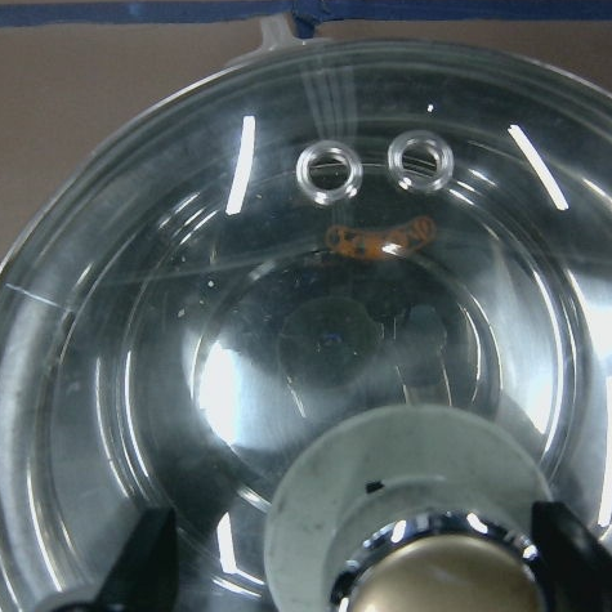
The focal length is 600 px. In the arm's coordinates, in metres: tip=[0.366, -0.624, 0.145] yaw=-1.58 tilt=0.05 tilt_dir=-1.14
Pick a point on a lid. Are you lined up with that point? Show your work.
Lid: at (227, 302)
Spot straight below the gripper: (321, 408)
Gap right in the picture ≈ -0.040 m
Gap up in the picture ≈ 0.051 m
Picture right, in the arm's axes = (cos(yaw), sin(yaw)) = (cos(-1.58), sin(-1.58)) = (-0.009, -1.000)
Picture up, in the arm's axes = (-sin(yaw), cos(yaw)) = (1.000, -0.009)
Move = gap right · picture right + gap up · picture up = -0.040 · (-0.009, -1.000) + 0.051 · (1.000, -0.009) = (0.051, 0.040) m
New position = tip + move = (0.366, -0.624) + (0.051, 0.040) = (0.417, -0.584) m
Distance to move = √(0.051² + 0.040²) = 0.065 m
Lined up (within 0.02 m)? 0.065 ≥ 0.02, so no
